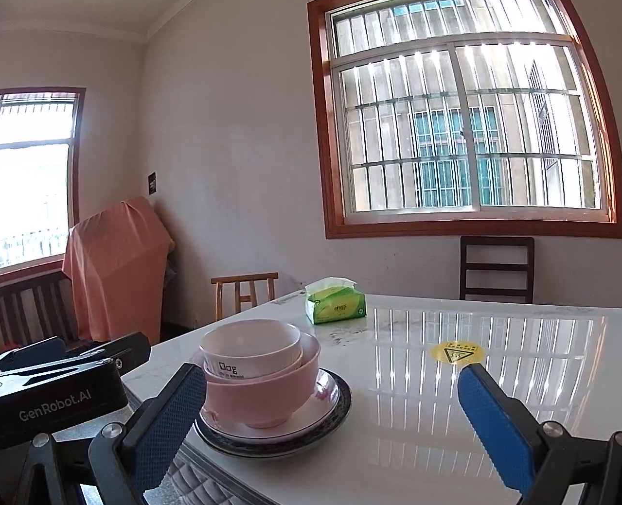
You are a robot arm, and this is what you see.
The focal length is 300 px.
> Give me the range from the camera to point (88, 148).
7.4 ft
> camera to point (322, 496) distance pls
0.7 ft
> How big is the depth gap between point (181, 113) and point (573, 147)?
3.9 ft
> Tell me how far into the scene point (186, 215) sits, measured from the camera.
7.3 ft
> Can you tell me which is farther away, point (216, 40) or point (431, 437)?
Point (216, 40)
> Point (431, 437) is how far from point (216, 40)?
8.8 ft
